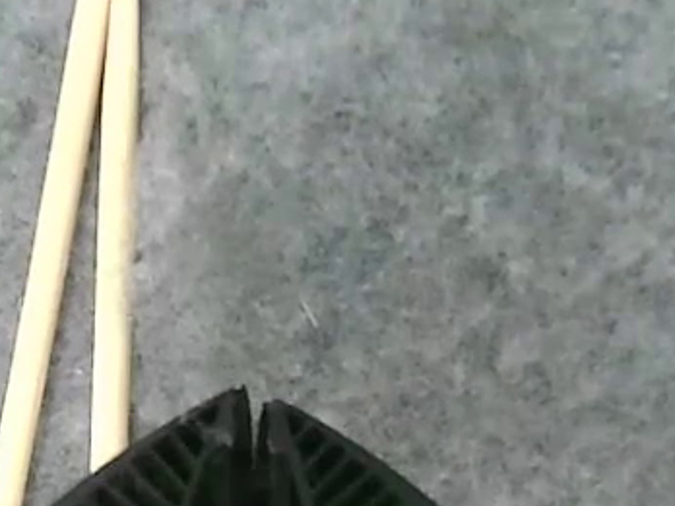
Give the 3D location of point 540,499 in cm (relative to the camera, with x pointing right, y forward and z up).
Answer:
(2.9, 12.8, -3.5)

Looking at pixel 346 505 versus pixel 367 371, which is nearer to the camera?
pixel 346 505

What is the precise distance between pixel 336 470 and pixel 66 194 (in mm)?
63

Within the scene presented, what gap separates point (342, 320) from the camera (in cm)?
13.2

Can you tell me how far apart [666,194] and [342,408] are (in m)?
0.055

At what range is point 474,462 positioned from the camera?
129 millimetres

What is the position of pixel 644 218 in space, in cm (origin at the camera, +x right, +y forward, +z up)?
(4.2, 12.4, 0.5)

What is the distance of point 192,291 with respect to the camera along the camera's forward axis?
13.5 centimetres

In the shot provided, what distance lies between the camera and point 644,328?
125mm

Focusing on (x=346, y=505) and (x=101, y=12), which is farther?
(x=101, y=12)

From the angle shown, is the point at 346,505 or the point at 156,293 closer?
the point at 346,505

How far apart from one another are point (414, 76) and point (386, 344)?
39mm

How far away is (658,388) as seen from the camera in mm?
125

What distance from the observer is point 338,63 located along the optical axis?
13.0 cm

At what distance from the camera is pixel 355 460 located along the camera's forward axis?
110 mm

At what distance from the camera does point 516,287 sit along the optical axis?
0.127 m

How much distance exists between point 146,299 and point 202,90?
0.034 metres

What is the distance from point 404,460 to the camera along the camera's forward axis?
5.15 inches

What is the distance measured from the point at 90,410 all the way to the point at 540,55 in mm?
87

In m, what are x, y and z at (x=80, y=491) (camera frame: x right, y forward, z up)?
(-0.030, 0.101, -0.028)

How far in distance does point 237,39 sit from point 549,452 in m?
0.076
